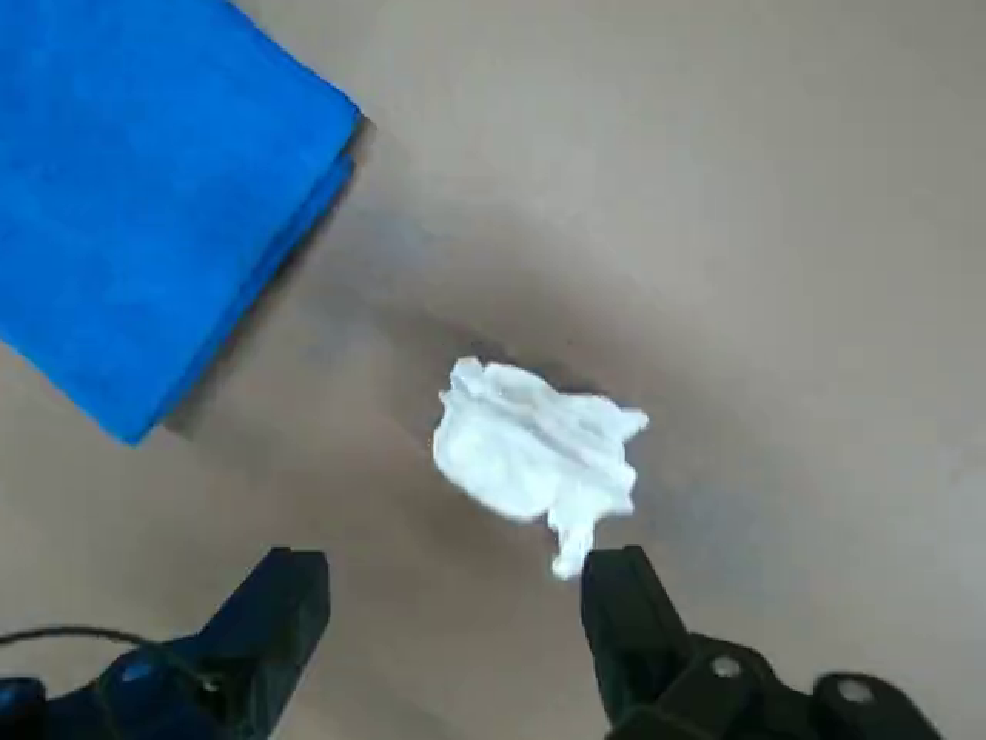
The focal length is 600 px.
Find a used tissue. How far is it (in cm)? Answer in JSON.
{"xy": [535, 450], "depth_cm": 27.4}
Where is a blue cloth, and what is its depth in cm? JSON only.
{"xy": [173, 154], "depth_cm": 24.6}
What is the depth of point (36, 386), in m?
0.302
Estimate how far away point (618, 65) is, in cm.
24.7
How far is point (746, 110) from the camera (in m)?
0.247
